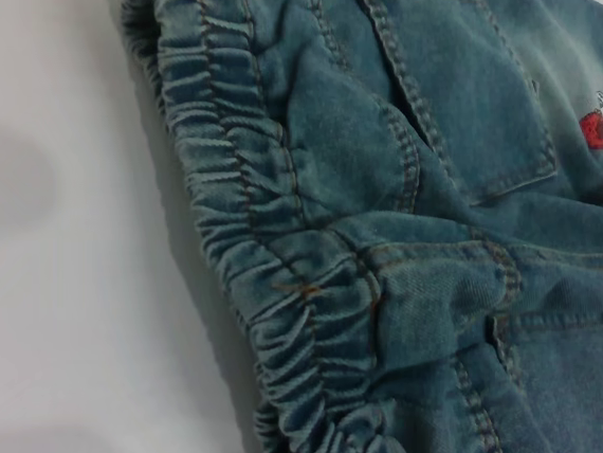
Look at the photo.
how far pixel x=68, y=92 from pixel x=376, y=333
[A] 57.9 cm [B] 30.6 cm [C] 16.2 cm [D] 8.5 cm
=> C
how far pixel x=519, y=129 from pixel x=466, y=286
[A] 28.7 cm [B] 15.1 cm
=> B
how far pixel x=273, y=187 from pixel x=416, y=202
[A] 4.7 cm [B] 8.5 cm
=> B
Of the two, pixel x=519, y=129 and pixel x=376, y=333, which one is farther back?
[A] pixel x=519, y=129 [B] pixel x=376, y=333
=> A
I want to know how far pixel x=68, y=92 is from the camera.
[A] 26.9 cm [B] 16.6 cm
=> A
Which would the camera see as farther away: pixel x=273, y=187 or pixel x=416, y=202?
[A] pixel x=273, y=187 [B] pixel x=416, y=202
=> B
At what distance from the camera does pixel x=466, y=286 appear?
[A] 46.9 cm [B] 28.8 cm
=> B
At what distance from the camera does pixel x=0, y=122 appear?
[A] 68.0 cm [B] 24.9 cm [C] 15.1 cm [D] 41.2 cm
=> B
